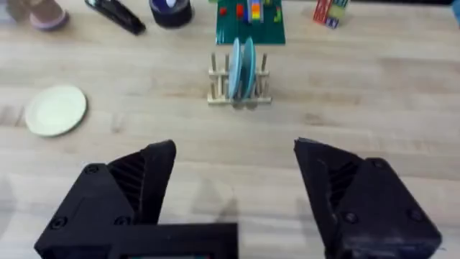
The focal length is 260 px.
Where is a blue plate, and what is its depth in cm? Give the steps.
Position in the image: (235, 58)
Endpoints: (233, 98), (236, 38)
Apparent size = sqrt((236 - 233)^2 + (98 - 38)^2) = 60 px
Real size: about 10.7 cm
Depth = focal length * real size / apparent size = 260 * 10.7 / 60 = 46.4 cm
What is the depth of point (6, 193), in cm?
45.8
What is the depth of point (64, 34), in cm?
62.1
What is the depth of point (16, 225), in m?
0.436
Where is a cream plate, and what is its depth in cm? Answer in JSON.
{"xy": [56, 108], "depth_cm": 52.9}
